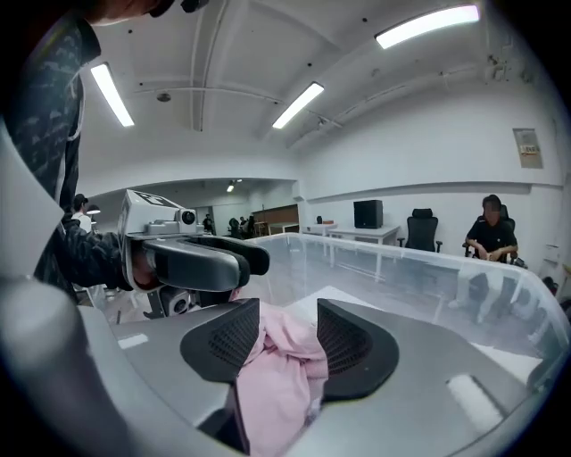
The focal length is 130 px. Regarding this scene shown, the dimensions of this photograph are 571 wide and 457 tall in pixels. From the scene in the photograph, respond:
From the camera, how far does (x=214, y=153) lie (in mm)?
2687

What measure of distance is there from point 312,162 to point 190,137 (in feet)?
10.451

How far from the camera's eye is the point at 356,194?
275.4 cm

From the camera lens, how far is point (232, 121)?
248.9 cm

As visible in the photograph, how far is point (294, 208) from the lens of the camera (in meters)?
4.703

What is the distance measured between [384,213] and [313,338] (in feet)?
9.328

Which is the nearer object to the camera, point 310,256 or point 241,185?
point 310,256

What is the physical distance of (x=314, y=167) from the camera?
3.525 metres

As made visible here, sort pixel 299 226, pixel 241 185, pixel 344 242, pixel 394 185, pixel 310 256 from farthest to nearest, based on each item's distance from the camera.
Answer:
pixel 241 185
pixel 299 226
pixel 394 185
pixel 310 256
pixel 344 242

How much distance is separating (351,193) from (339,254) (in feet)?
9.928

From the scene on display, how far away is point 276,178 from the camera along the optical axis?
3.616 metres

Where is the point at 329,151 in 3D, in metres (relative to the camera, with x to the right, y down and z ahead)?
(1.094, -2.017, 2.971)

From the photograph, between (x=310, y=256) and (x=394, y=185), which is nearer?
(x=310, y=256)

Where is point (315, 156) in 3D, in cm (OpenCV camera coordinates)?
(82.4, -209.9, 340.3)

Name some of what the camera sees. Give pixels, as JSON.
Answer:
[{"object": "pink garment", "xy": [277, 384]}]

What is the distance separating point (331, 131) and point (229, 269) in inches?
150.85

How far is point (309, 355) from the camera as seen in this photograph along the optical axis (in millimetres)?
227

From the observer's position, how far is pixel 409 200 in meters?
1.831
